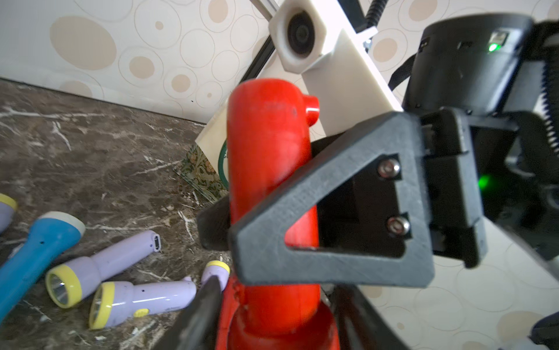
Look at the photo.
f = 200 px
Question: With respect to the gripper, is the patterned green tile at pixel (202, 173) located on the left or on the right?
Answer: Left.

